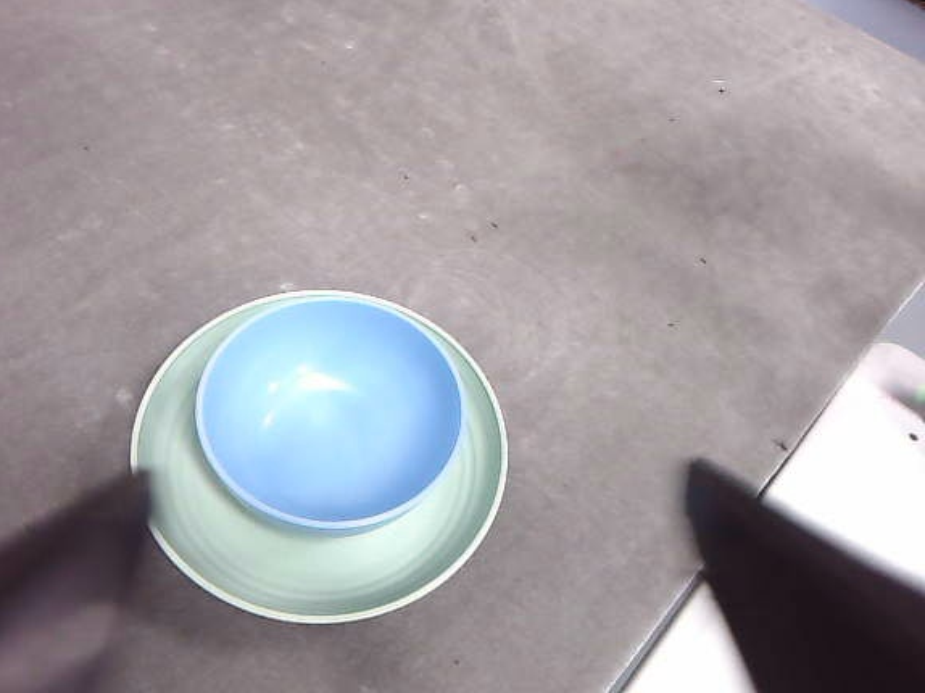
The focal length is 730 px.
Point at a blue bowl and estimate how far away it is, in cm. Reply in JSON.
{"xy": [329, 410], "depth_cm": 43.9}
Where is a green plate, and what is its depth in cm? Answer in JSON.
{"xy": [286, 572], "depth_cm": 37.3}
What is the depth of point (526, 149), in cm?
62.8
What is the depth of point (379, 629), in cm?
36.3
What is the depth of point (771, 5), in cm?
88.4
